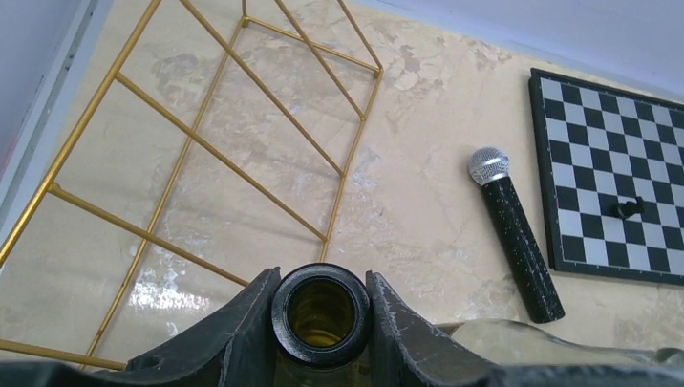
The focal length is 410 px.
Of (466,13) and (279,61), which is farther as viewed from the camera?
(466,13)

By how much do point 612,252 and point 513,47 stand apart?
1.161 feet

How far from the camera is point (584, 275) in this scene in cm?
54.9

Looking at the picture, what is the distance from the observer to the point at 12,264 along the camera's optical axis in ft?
1.296

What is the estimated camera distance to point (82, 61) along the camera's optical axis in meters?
0.489

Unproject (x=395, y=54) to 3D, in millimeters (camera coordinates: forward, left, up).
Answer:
(603, -77, 201)

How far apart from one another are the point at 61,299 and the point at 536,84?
0.670m

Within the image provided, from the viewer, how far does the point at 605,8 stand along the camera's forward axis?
620mm

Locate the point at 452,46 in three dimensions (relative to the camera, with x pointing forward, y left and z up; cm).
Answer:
(63.7, -17.0, 22.6)

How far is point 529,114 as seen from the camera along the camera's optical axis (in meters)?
0.626

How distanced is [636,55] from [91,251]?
0.861 meters

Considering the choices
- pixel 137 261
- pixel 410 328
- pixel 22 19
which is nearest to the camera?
pixel 410 328

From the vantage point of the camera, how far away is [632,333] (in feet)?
1.756

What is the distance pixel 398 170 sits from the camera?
53.6cm

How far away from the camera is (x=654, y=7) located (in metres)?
0.610

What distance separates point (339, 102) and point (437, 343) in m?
0.495

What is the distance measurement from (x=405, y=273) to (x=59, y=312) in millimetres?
363

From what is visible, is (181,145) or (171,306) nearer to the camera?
(171,306)

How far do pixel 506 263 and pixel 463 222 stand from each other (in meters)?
0.077

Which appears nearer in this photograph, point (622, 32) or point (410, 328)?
point (410, 328)

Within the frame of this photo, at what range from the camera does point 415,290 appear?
19.05 inches

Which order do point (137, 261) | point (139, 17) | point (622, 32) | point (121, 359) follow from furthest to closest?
point (622, 32) → point (139, 17) → point (137, 261) → point (121, 359)

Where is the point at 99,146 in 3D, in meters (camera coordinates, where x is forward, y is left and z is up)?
(0.454, 0.267, 0.051)
